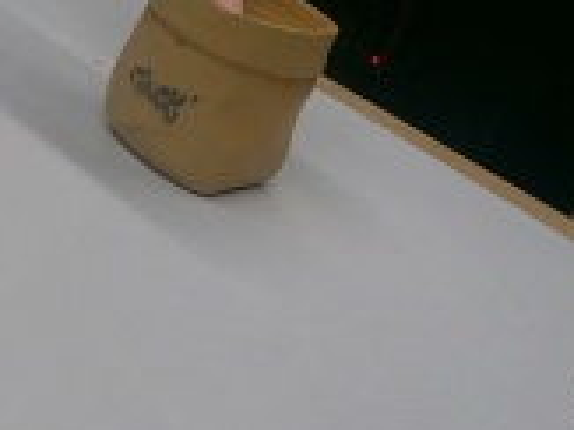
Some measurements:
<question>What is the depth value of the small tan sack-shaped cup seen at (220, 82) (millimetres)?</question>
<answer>302 millimetres</answer>
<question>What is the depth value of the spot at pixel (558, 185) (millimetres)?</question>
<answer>1711 millimetres</answer>
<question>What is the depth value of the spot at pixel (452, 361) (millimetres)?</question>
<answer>288 millimetres</answer>
